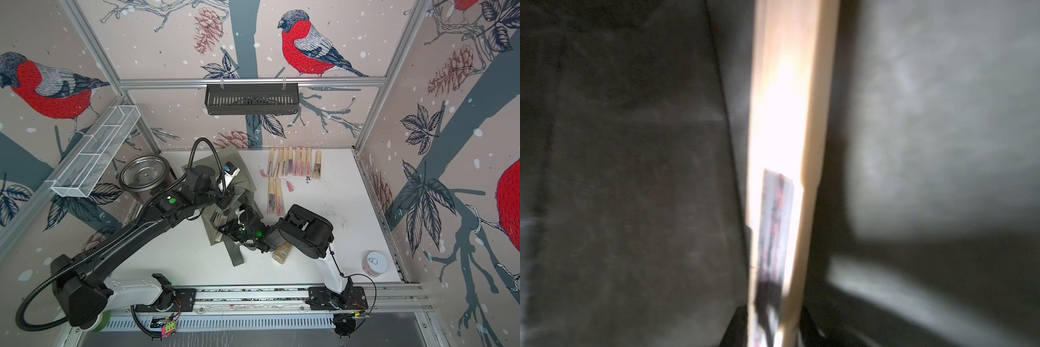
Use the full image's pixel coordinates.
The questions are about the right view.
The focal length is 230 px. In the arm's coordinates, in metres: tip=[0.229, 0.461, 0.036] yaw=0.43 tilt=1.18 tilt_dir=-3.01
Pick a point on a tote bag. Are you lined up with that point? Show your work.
Tote bag: pixel (588, 163)
Where the gripper would land if lowered vertically: (770, 318)
Gap right in the image ≈ -0.061 m
Gap up in the image ≈ 0.057 m
Image right, in the arm's axes = (cos(yaw), sin(yaw)) = (cos(0.43), sin(0.43)) = (0.909, 0.417)
Image up, in the arm's axes = (-sin(yaw), cos(yaw)) = (-0.417, 0.909)
Move = gap right × image right + gap up × image up = -0.061 × (0.909, 0.417) + 0.057 × (-0.417, 0.909) = (-0.079, 0.026) m
New position = tip + move = (0.229, 0.461) + (-0.079, 0.026) = (0.150, 0.487) m
Length of the move = √((-0.079)² + 0.026²) = 0.083 m
Lined up (within 0.02 m)? 0.083 ≥ 0.02, so no
